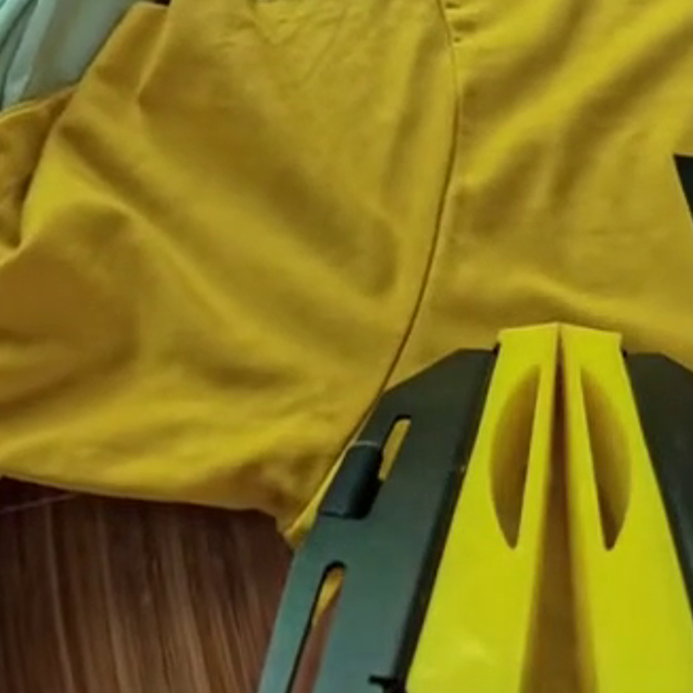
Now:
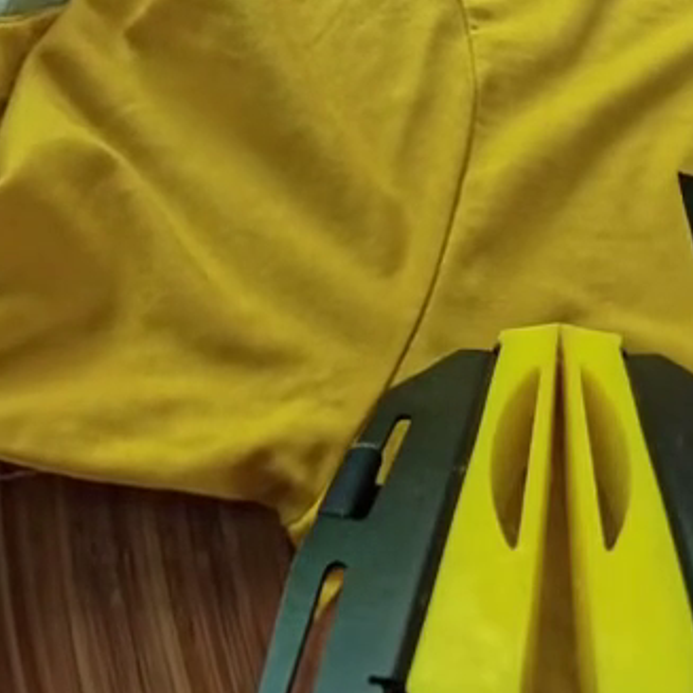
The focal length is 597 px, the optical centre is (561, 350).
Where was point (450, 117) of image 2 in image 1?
[433, 132]
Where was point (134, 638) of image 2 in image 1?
[161, 635]
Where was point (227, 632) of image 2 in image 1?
[239, 628]
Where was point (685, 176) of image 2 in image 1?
[683, 158]
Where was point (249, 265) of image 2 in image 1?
[249, 297]
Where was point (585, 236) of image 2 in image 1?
[575, 231]
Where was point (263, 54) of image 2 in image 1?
[254, 100]
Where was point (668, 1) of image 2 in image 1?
out of view
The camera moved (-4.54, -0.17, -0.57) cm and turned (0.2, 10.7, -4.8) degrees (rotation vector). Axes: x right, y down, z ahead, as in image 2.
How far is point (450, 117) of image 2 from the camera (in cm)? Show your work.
Same point in image 1: (433, 132)
Lens distortion: too large to triangulate
Depth by eye ≈ 24.3 cm
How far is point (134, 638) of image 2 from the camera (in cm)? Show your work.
Same point in image 1: (161, 635)
Lens distortion: too large to triangulate
Depth by eye ≈ 14.4 cm
